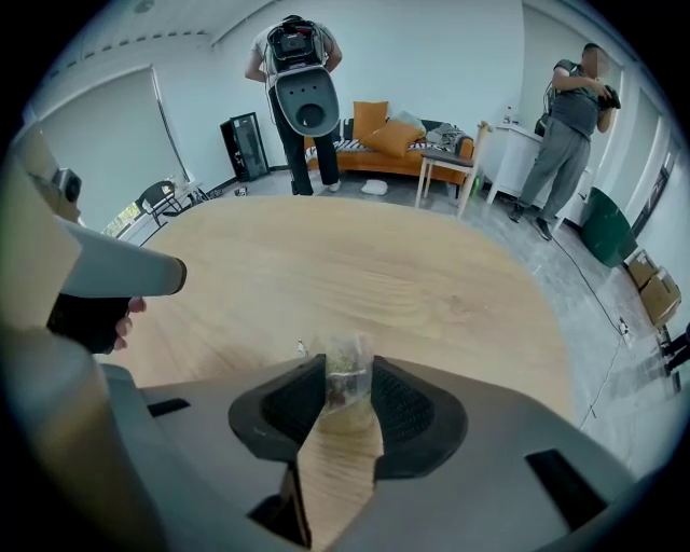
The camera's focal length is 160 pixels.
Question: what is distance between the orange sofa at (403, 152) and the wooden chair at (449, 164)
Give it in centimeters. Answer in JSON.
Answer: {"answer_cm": 47.0}

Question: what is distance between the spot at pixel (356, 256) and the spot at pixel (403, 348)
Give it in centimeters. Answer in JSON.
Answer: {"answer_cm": 10.9}

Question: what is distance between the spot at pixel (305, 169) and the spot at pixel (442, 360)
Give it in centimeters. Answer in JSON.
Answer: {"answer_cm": 138.8}

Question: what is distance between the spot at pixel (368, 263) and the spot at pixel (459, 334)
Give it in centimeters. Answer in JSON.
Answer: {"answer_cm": 11.1}

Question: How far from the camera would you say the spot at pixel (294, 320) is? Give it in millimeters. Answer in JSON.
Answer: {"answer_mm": 136}

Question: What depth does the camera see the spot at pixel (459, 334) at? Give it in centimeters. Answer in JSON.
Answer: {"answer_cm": 11.6}

